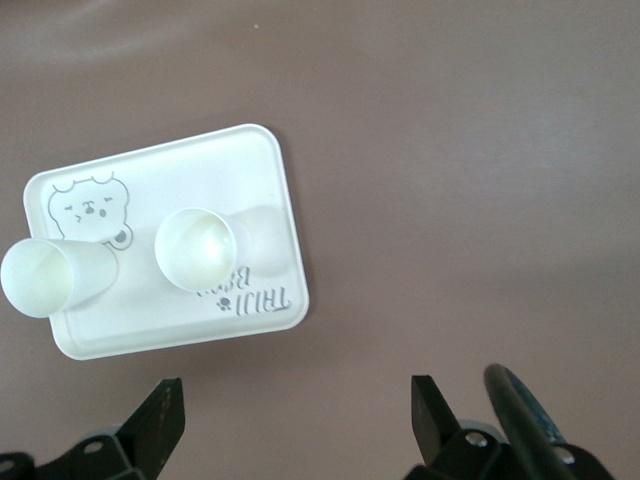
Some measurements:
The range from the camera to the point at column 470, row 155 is 0.390 m.
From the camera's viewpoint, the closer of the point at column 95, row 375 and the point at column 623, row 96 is the point at column 623, row 96.
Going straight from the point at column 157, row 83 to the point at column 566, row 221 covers 0.456 m.
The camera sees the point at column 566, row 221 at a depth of 0.383 m.
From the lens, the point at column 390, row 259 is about 0.407 m away.
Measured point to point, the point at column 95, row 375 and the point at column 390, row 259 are 0.376 m apart.
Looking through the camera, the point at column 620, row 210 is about 0.376 m away.
